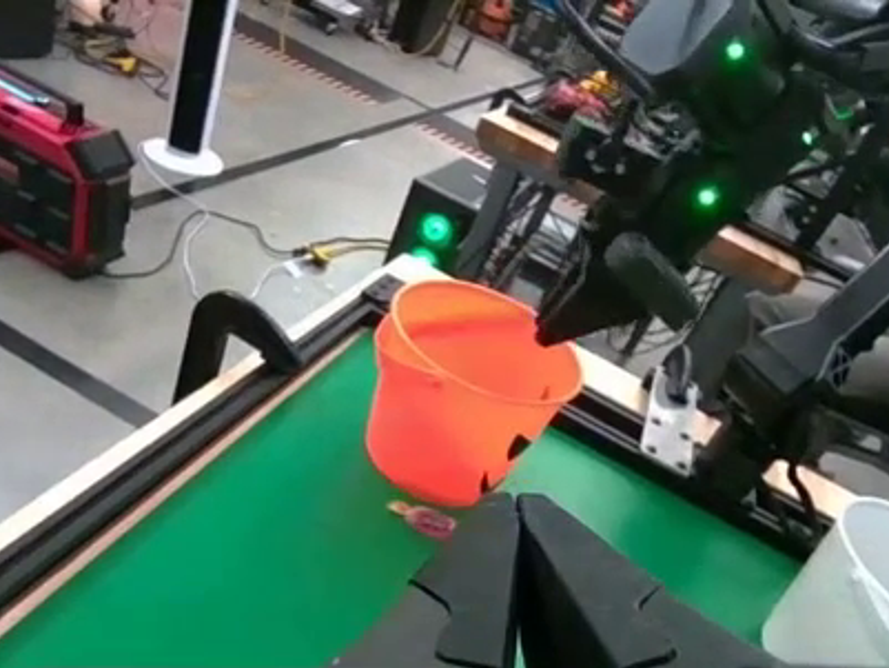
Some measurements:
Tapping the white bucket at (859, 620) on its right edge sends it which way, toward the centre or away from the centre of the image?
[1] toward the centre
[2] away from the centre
1
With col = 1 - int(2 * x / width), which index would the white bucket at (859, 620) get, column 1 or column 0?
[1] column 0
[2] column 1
1
